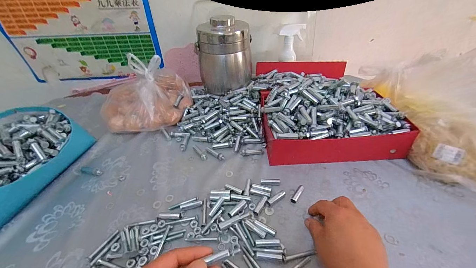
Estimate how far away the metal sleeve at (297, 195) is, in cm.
40.0
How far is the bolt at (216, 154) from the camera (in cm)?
49.2
